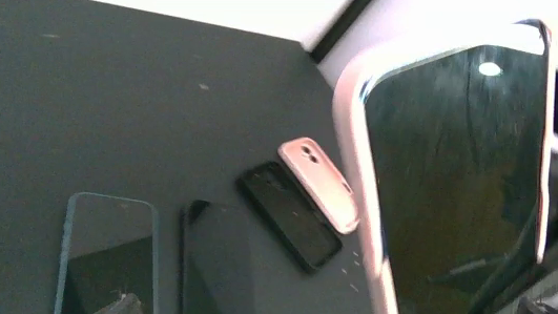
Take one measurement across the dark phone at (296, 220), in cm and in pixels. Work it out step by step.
Actual size ≈ 14.7 cm
Edges: (255, 168), (327, 260)
Apparent size = sqrt((327 - 255)^2 + (260 - 168)^2) = 117 px
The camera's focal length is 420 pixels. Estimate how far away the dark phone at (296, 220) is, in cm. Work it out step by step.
Depth = focal length * actual size / apparent size = 420 * 14.7 / 117 = 52.8 cm
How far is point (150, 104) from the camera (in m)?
0.480
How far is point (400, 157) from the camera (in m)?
0.113
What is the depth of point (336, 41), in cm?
86.1
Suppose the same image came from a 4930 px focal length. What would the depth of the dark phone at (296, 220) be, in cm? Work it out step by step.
Depth = focal length * actual size / apparent size = 4930 * 14.7 / 117 = 619.4 cm
